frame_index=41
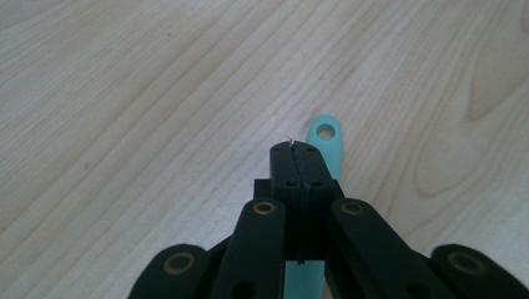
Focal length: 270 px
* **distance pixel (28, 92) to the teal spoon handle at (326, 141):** 0.160 m
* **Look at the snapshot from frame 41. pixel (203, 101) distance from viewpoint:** 0.135 m
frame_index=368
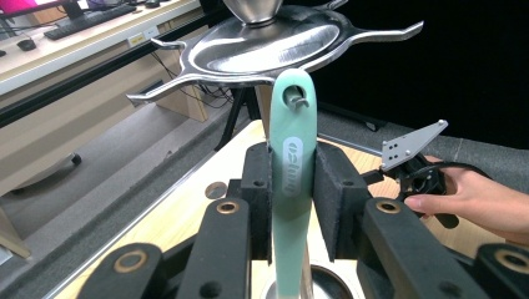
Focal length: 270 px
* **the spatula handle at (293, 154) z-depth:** 0.097 m
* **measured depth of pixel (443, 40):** 1.101 m
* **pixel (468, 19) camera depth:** 1.012 m
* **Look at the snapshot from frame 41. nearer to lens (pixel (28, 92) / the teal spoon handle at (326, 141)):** The teal spoon handle at (326, 141)
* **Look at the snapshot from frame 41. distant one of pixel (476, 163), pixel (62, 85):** Pixel (62, 85)
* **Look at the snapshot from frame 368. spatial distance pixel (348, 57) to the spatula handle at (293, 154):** 1.452 m
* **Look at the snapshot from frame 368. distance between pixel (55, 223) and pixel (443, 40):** 2.040 m
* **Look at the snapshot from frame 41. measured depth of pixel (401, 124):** 0.123 m
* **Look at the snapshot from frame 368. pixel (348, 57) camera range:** 1.399 m
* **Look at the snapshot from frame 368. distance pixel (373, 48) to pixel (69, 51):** 1.365 m
